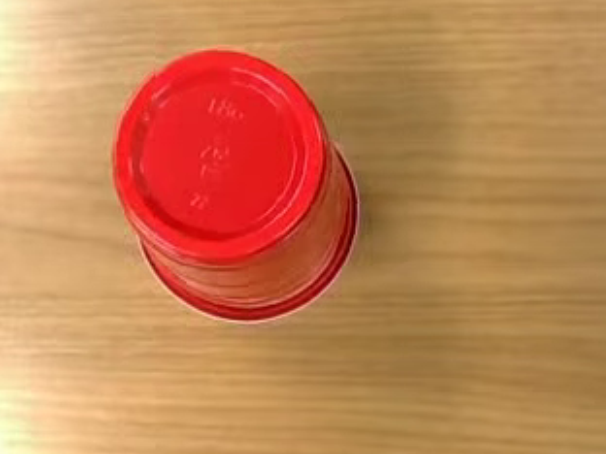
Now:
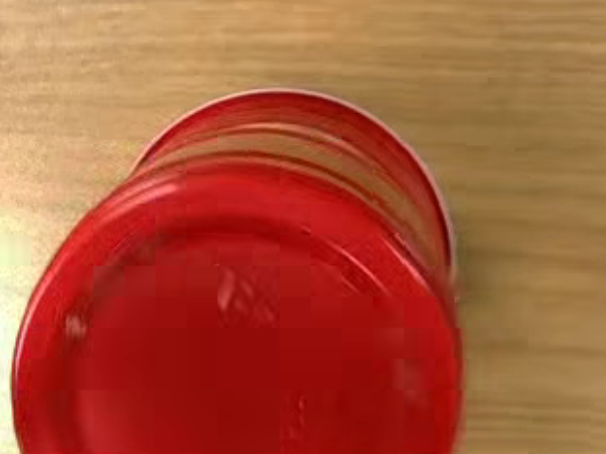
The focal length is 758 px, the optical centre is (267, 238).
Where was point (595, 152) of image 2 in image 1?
[439, 128]
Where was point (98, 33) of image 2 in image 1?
[129, 76]
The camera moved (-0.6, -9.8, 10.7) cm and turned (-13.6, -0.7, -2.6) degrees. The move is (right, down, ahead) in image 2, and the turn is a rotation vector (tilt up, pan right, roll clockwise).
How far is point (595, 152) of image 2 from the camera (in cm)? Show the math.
Same point in image 1: (439, 128)
Lens distortion: small
Corrected for the turn = (439, 128) rotated by (13.6, 0.7, 2.6) degrees = (470, -58)
Parallax in y = -58 - 152 = -210 px
Pixels from centre = -58 - 238 = -296 px
Depth = (focal length * move down - pixels from centre * move ahead) / parallax = (758 * (-9.8) - (-296) * 10.7) / (-210) = (-7428.4 - (-3167.2)) / (-210) = -4261.2 / (-210) = 20.3 cm
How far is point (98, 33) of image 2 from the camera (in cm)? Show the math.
Same point in image 1: (129, 76)
Lens distortion: small
Corrected for the turn = (129, 76) rotated by (13.6, 0.7, 2.6) degrees = (140, -132)
Parallax in y = -132 - 33 = -165 px
Pixels from centre = -132 - 238 = -370 px
Depth = (focal length * move down - pixels from centre * move ahead) / parallax = (758 * (-9.8) - (-370) * 10.7) / (-165) = (-7428.4 - (-3959)) / (-165) = -3469.4 / (-165) = 21.0 cm
